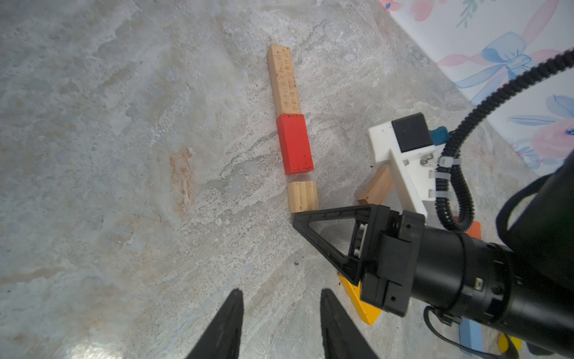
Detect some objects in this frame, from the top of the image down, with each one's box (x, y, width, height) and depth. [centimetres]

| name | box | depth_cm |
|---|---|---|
| natural wooden block | [267, 45, 34, 72] | 21.8 |
| red wooden block | [277, 114, 37, 61] | 21.0 |
| blue wooden block | [429, 126, 21, 20] | 17.3 |
| natural wooden block | [288, 181, 30, 32] | 20.6 |

